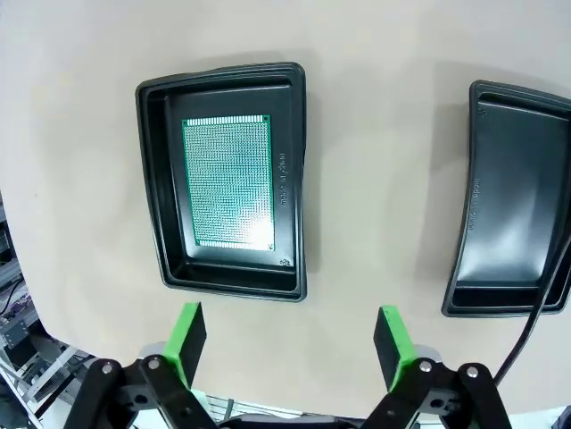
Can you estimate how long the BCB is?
11.8 cm
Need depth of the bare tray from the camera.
22.6 cm
